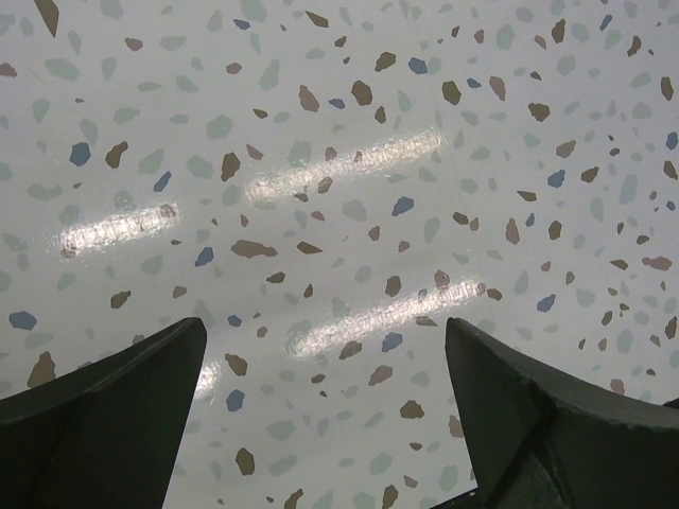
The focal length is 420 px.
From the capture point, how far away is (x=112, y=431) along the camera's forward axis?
89 millimetres

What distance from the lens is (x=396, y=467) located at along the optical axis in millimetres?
316

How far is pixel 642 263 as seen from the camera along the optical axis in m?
0.36

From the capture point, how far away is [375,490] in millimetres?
313

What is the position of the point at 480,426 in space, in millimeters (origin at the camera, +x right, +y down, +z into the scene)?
(36, 46, 112)

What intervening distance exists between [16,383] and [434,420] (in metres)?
0.29

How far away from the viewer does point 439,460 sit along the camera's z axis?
0.32 metres

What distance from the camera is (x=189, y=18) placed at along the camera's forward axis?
11.01 inches

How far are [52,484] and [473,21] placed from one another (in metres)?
0.37

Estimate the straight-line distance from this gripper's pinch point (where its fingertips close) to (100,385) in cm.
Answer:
7.6

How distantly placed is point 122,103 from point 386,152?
0.605ft

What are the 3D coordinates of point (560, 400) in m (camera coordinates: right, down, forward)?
(0.040, 0.027, 0.077)

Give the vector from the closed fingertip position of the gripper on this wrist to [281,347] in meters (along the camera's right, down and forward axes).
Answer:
(-0.038, 0.040, 0.149)

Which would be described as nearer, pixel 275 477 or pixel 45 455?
pixel 45 455

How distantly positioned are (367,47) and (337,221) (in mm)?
131

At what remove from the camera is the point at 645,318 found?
0.36m

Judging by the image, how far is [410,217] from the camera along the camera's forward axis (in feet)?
1.03

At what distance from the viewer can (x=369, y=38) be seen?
30.4 cm

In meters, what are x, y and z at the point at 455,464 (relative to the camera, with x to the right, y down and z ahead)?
(0.087, 0.164, 0.326)

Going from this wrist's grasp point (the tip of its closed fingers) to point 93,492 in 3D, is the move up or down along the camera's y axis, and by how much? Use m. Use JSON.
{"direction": "down", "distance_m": 0.023}

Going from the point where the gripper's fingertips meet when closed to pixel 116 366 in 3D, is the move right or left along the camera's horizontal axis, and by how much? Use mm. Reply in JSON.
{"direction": "left", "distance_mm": 46}

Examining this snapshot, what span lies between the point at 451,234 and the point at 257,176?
0.15 metres

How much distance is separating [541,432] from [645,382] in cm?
36.8

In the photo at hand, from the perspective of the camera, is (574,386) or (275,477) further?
(275,477)
